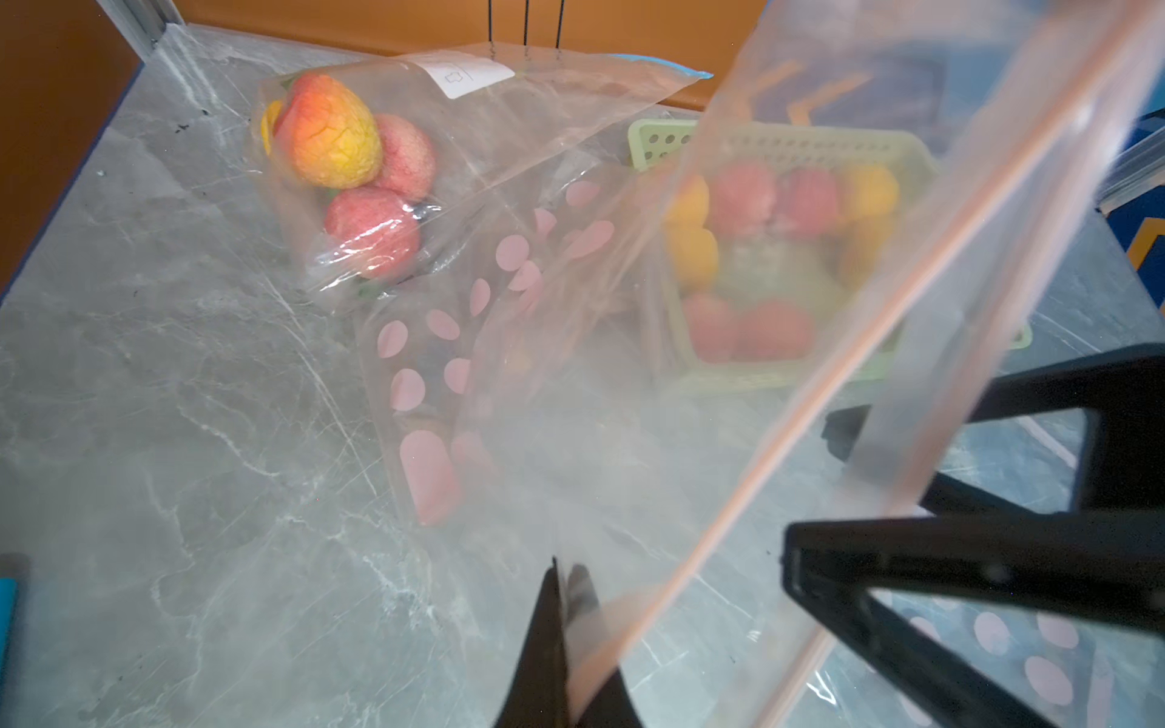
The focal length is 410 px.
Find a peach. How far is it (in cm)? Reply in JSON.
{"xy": [325, 127], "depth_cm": 25.3}
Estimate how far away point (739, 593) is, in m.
0.292
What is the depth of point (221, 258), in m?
0.322
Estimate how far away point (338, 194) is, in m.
0.287
